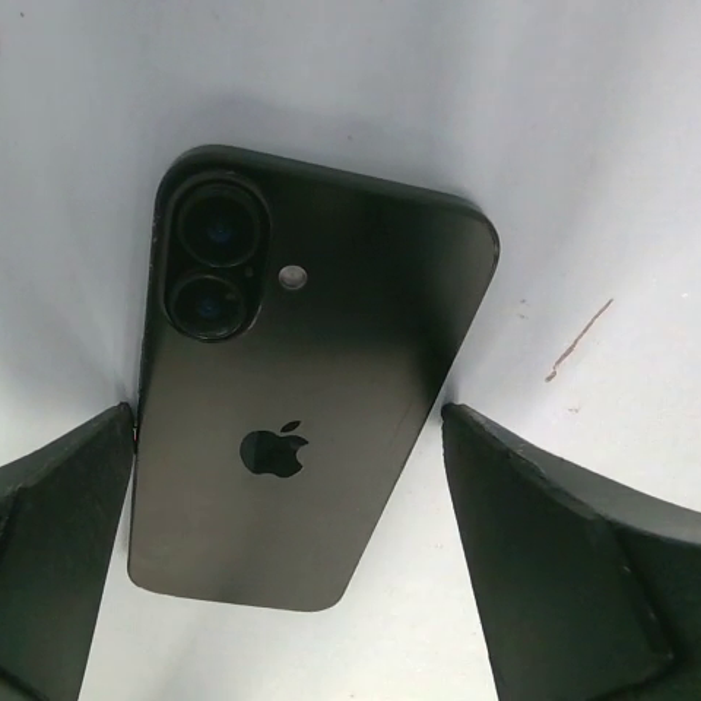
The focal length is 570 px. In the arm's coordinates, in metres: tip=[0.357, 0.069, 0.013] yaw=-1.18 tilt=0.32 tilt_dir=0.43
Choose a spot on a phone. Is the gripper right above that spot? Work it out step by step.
Phone: at (316, 292)
Going straight down, the gripper lands at: (287, 422)
Gap right in the picture ≈ 0.007 m
Gap up in the picture ≈ 0.043 m
Picture right, in the arm's axes = (cos(yaw), sin(yaw)) = (cos(-1.18), sin(-1.18)) = (0.381, -0.925)
Picture up, in the arm's axes = (-sin(yaw), cos(yaw)) = (0.925, 0.381)
Move = gap right × picture right + gap up × picture up = 0.007 × (0.381, -0.925) + 0.043 × (0.925, 0.381) = (0.042, 0.010) m
New position = tip + move = (0.357, 0.069) + (0.042, 0.010) = (0.399, 0.079) m
Distance to move = √(0.042² + 0.010²) = 0.043 m
Lined up (within 0.02 m)? 0.043 ≥ 0.02, so no
